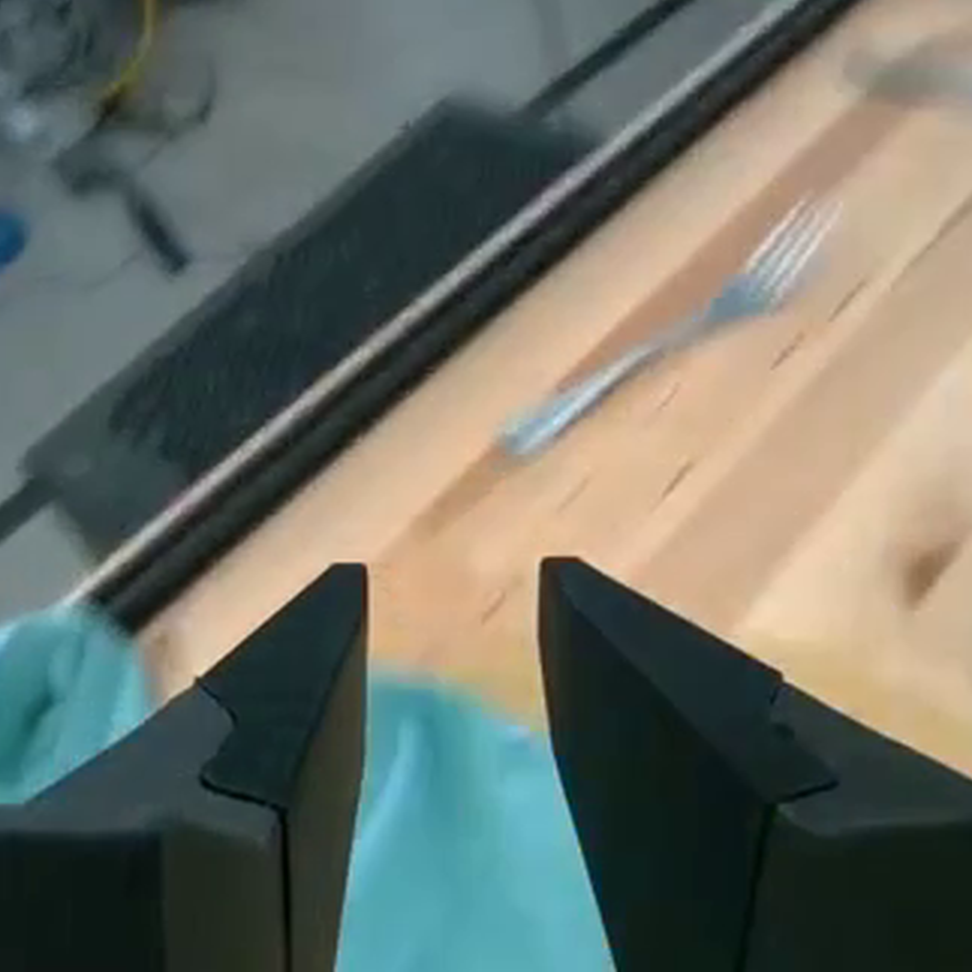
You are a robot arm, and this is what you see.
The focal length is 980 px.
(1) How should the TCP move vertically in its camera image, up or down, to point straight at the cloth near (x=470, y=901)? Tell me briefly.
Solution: Down from the camera's view.
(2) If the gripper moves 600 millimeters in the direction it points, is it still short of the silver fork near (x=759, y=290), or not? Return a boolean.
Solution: False
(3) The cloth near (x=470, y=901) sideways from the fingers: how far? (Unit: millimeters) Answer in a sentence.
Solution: My estimate is 20 millimeters right.
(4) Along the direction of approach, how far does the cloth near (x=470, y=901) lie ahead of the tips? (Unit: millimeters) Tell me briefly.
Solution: Approx. 129 millimeters.
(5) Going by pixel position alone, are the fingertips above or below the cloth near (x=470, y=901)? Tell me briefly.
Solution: In the picture, the fingertips are above the cloth near (x=470, y=901).
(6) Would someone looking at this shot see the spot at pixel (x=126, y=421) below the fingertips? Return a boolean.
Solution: False.
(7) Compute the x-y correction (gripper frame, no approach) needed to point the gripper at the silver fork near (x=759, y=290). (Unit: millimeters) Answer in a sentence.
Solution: Move the gripper 176 millimeters right and 37 millimeters down.
